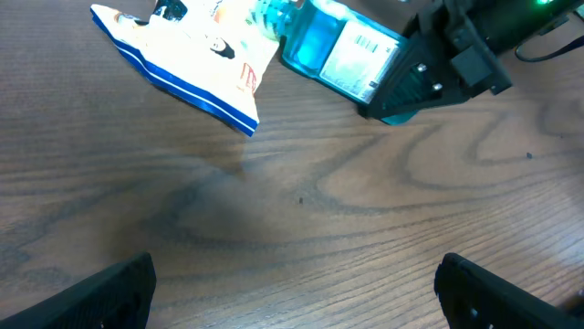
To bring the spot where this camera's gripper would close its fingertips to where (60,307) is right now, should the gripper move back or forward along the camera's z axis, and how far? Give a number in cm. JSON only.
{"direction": "back", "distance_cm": 3.2}

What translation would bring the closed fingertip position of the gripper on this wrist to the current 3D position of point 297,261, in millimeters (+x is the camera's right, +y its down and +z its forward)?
(3, 38, 124)

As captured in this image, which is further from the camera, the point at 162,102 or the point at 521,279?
the point at 521,279

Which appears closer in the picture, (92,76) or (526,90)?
(92,76)

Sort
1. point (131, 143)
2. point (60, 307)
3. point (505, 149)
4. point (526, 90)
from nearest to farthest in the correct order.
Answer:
1. point (60, 307)
2. point (131, 143)
3. point (505, 149)
4. point (526, 90)

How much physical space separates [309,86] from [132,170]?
0.17 meters

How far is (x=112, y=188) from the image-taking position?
201mm

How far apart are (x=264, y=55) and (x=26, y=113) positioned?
0.588ft

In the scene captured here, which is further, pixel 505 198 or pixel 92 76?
pixel 505 198

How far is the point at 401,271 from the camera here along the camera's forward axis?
241 mm

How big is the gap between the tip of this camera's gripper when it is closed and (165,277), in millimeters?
132

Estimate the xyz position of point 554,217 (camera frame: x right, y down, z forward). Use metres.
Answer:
(0.282, 0.056, 0.318)

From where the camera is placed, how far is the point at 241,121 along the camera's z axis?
21.3cm

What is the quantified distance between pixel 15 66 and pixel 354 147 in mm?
270

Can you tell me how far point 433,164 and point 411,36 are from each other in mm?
128

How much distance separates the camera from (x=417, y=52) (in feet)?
0.75

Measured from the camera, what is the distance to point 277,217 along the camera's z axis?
228mm

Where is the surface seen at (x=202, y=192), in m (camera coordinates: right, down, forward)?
(-0.068, 0.020, 0.218)

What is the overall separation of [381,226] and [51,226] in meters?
0.24

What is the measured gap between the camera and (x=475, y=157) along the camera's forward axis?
0.32 m

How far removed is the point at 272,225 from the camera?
0.737ft

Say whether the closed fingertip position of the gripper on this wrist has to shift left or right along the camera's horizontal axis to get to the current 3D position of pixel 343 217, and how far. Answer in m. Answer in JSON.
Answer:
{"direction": "right", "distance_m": 0.041}

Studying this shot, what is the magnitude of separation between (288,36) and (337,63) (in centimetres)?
5.2

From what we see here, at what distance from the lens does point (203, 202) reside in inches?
8.48

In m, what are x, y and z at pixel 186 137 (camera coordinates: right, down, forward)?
(-0.084, -0.021, 0.230)

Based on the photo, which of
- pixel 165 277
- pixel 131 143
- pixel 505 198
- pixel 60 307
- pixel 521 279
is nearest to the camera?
pixel 60 307

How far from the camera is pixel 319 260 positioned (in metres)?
0.23
